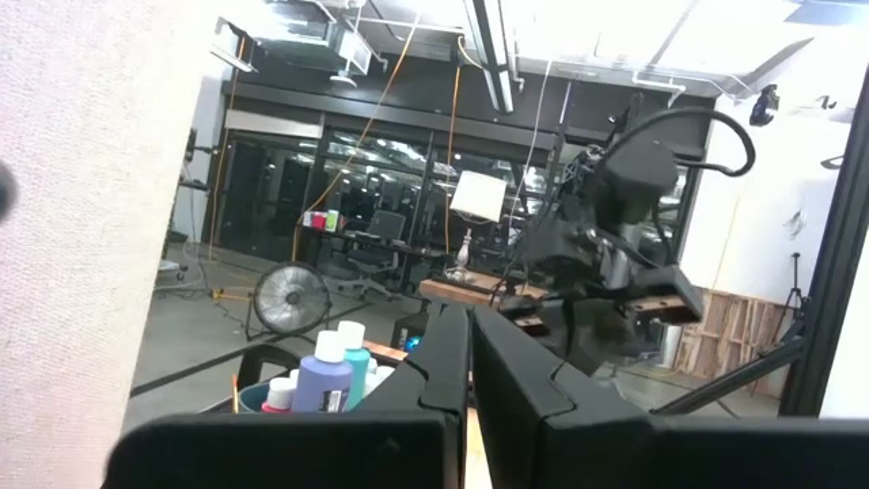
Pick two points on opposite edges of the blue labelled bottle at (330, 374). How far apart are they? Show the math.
Physical span: about 5.0 cm
Opposite edges: (299, 368), (352, 379)
Span in the image = sqrt((352 - 299)^2 + (379 - 368)^2) = 54 px
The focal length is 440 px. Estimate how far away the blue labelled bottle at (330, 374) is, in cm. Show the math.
Depth = focal length * physical span / span in the image = 440 * 5.0 / 54 = 40.7 cm
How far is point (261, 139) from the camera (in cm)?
467.7
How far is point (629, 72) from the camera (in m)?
3.89
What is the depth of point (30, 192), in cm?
10.3
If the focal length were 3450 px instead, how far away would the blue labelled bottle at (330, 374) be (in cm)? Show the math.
Depth = focal length * physical span / span in the image = 3450 * 5.0 / 54 = 319.4 cm
